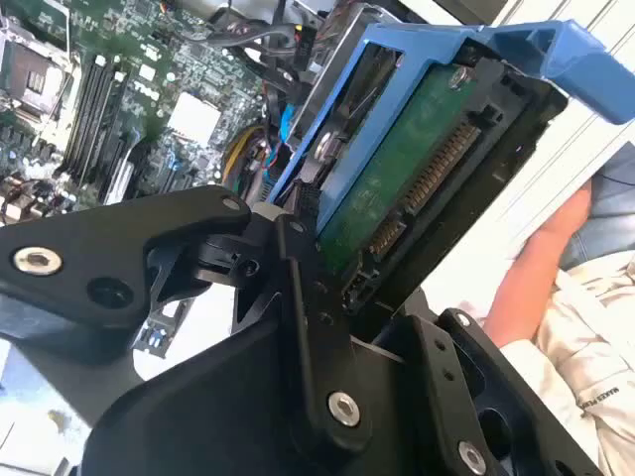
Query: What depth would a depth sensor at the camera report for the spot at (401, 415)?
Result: 7.8 centimeters
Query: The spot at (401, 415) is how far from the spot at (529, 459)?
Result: 3.1 centimeters
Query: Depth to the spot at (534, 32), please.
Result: 7.9 centimeters
